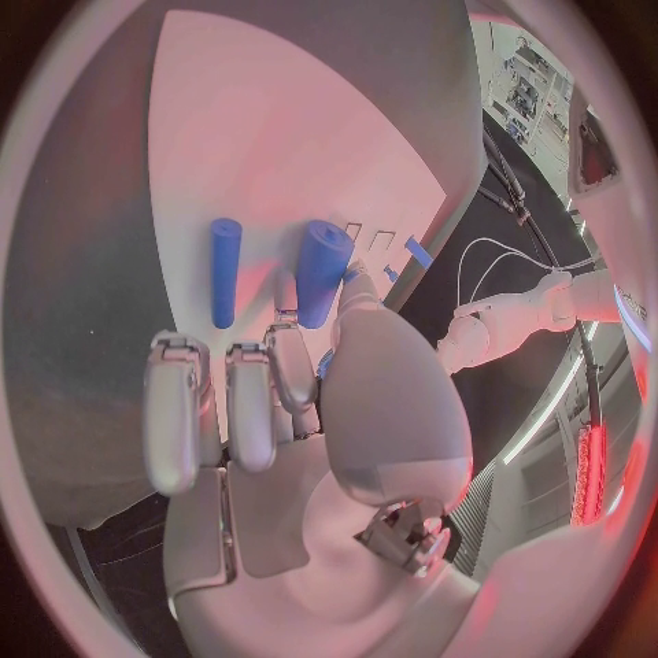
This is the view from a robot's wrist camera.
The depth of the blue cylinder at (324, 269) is 10.6 cm.
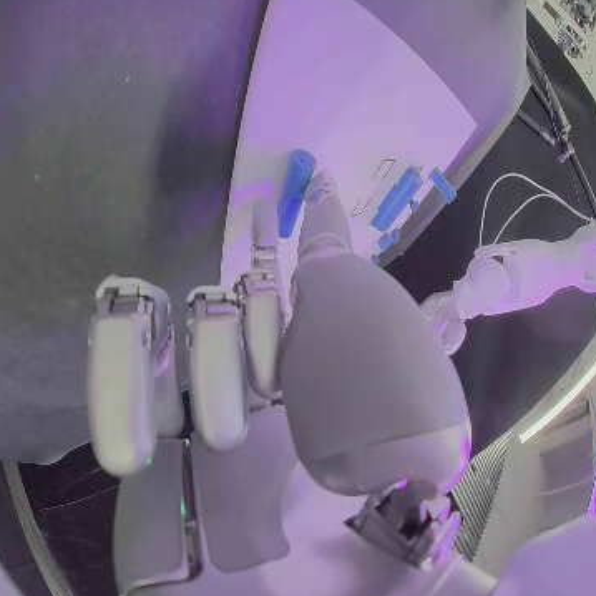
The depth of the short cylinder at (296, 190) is 11.9 cm.
